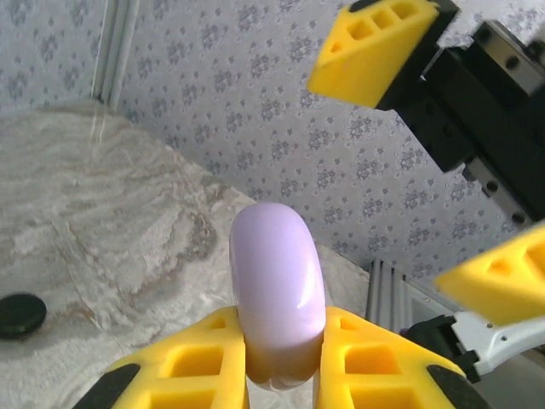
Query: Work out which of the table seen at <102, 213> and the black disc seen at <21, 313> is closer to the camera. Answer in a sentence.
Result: Between the table seen at <102, 213> and the black disc seen at <21, 313>, the lens is nearest to the black disc.
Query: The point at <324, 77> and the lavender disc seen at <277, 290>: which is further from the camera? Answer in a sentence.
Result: Out of the point at <324, 77> and the lavender disc seen at <277, 290>, the one further from the camera is the point at <324, 77>.
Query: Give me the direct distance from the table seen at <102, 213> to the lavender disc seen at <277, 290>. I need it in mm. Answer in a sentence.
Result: distance from the table seen at <102, 213> to the lavender disc seen at <277, 290> is roughly 499 mm
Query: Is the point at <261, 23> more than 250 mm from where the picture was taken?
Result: Yes
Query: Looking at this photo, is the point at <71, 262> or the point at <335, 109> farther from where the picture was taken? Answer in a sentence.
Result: In terms of distance to the camera, between the point at <71, 262> and the point at <335, 109> the larger belongs to the point at <335, 109>.
